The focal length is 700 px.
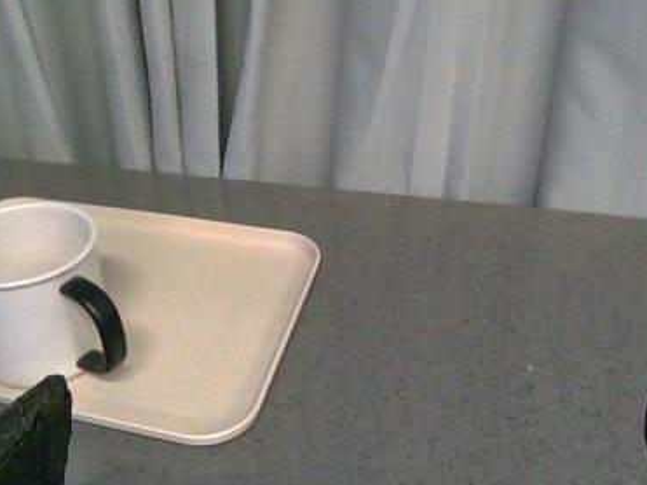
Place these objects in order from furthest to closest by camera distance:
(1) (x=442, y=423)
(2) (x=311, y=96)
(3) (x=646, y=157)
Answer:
(2) (x=311, y=96) → (3) (x=646, y=157) → (1) (x=442, y=423)

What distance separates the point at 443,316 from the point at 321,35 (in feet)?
0.875

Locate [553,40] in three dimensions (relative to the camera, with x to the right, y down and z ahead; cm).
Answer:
(18.8, -16.5, 57.2)

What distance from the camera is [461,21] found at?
55.3 centimetres

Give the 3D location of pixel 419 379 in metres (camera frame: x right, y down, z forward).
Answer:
(0.061, 0.088, 0.449)

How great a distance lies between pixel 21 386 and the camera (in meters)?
0.437

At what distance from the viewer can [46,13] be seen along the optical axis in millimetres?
648

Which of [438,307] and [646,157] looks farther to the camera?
[646,157]

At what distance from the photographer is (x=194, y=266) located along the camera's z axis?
21.93 inches

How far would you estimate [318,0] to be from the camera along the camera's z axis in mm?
584

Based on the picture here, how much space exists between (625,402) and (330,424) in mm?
184

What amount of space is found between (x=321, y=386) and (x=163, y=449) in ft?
0.348

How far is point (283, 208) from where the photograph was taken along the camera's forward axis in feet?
2.118

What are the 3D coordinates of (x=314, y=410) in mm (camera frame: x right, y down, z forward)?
(-6, 103, 425)

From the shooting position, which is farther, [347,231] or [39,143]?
[39,143]

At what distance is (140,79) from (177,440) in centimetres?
38.5

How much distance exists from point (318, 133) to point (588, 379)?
33.4 cm

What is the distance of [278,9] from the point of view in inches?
22.93

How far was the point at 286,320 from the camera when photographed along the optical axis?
0.498 m

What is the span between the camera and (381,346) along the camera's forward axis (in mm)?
477

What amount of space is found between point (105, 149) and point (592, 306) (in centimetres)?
49.3

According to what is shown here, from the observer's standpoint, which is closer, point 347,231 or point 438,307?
point 438,307

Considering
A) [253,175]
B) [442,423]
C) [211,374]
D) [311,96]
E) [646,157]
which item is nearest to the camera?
[442,423]
